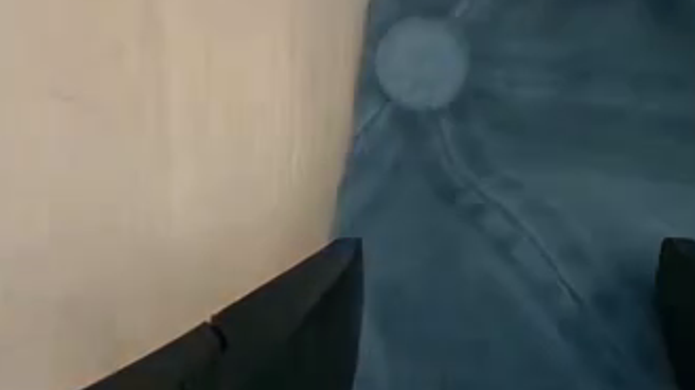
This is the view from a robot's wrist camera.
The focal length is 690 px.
the spot at [13, 193] distance from lens: 0.140 m
the spot at [15, 213] distance from lens: 0.140 m
the spot at [60, 198] depth (from camera): 0.140 m
distant one of the spot at [477, 278], the spot at [164, 92]: The spot at [164, 92]
estimated depth of the spot at [102, 117]: 0.140 m
the spot at [545, 213] camera range: 0.118 m
distance from the spot at [477, 278] to the spot at [102, 117]: 0.079 m
